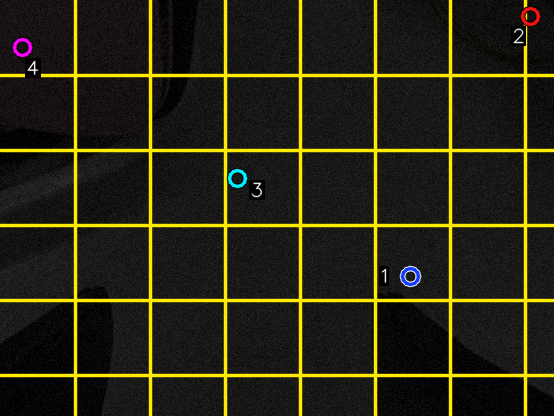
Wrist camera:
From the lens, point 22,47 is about 27.7 centimetres away.
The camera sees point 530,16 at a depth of 48.2 centimetres.
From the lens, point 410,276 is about 42.7 centimetres away.
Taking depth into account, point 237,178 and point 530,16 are 22.4 centimetres apart.
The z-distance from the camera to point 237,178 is 40.5 centimetres.
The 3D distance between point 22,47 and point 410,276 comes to 24.6 centimetres.
